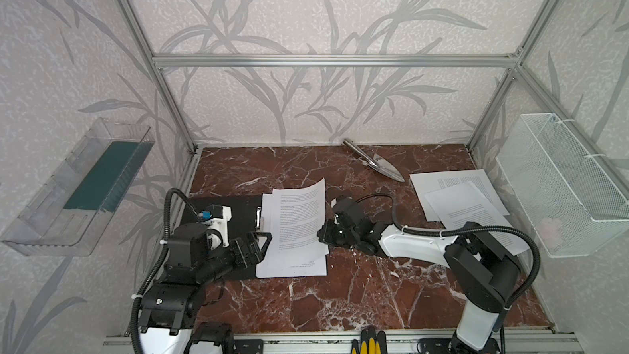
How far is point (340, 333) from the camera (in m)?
0.803
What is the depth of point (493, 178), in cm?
114.9
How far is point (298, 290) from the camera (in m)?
0.868
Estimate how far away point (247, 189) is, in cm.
110.0
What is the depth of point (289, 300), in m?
0.847
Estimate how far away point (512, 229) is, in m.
0.481
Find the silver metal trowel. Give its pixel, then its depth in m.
(375, 161), 1.176 m
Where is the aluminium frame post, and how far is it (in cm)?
(184, 129), 117.4 cm
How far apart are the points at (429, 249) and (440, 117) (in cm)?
78.4
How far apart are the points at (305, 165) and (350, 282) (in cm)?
48.8
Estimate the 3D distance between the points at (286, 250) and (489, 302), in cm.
59.7
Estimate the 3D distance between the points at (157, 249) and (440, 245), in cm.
90.7
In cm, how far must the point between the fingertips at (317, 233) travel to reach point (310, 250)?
6.9
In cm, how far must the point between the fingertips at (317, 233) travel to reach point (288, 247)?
11.1
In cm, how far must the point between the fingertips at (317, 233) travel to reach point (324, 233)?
11.1
